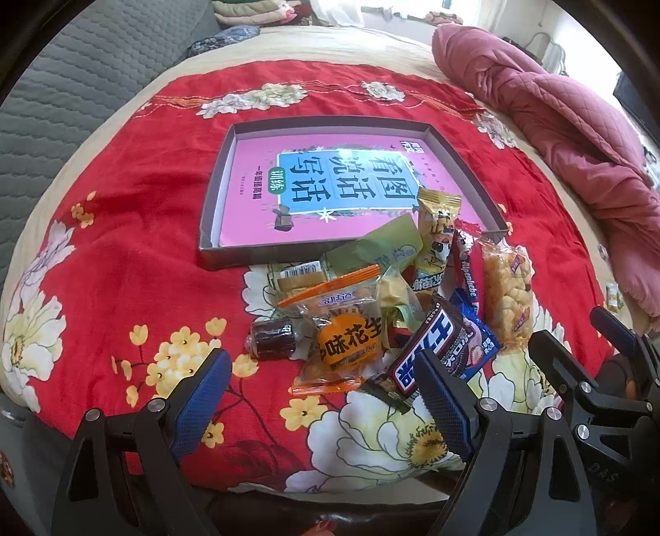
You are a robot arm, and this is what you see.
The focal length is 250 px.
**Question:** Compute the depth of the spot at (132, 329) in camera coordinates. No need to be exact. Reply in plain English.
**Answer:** From where the picture was taken, the spot at (132, 329) is about 17 centimeters away.

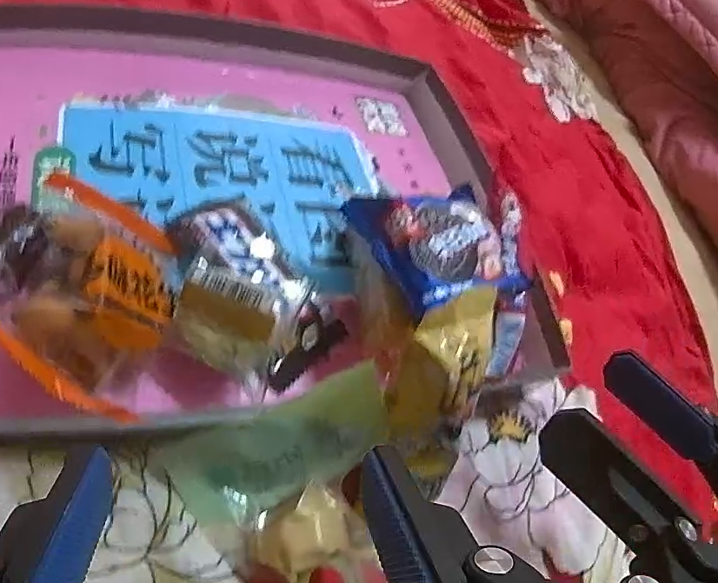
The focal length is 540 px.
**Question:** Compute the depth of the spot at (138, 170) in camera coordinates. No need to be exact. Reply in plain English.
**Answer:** From where the picture was taken, the spot at (138, 170) is about 23 centimeters away.

